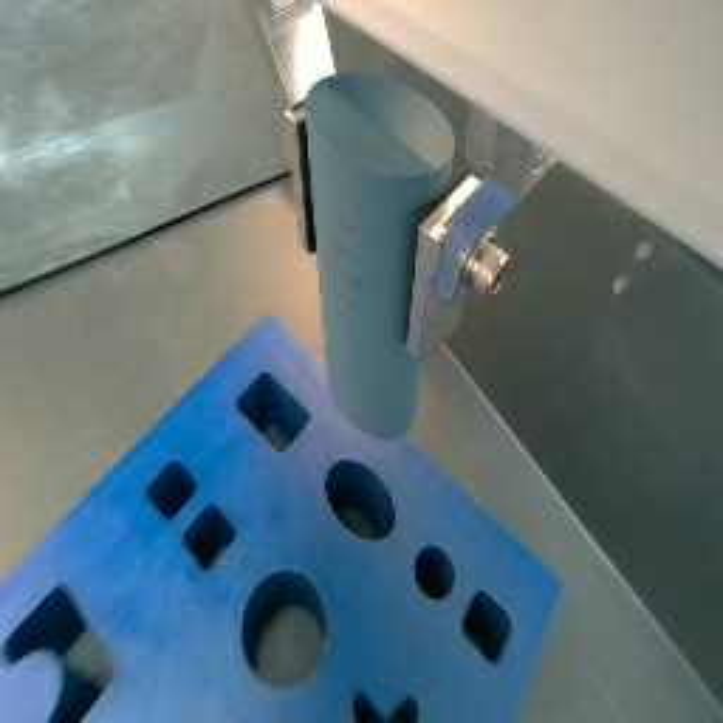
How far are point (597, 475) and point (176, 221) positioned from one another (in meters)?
0.402

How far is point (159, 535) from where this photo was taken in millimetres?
240

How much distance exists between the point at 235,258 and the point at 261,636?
0.256 metres

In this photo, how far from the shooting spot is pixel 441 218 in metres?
0.110

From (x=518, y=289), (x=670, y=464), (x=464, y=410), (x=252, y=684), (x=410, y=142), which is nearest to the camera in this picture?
(x=410, y=142)

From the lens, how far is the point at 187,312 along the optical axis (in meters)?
0.381

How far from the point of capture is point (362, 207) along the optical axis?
0.114 metres

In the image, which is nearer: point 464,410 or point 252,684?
point 252,684

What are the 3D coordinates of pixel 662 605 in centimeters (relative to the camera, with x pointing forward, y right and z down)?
(28.1, 19.9, 11.8)

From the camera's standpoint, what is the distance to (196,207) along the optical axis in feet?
1.435

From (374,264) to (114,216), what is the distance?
0.370 meters

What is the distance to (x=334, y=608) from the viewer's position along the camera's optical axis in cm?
22.8

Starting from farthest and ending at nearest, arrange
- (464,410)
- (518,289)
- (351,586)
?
(464,410) > (518,289) > (351,586)

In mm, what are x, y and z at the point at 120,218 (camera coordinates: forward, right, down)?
(407, -217, -100)

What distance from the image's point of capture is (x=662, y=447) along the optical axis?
267 millimetres

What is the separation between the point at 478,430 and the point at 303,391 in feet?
0.474

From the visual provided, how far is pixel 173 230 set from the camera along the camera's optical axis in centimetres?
42.8

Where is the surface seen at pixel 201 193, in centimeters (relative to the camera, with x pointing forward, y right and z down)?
(43.9, -15.1, -12.6)

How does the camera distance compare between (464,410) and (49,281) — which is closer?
(464,410)

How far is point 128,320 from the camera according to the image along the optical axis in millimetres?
372

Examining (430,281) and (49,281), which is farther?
(49,281)

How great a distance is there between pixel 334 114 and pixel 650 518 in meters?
0.282

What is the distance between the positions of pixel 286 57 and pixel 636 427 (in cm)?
26.7
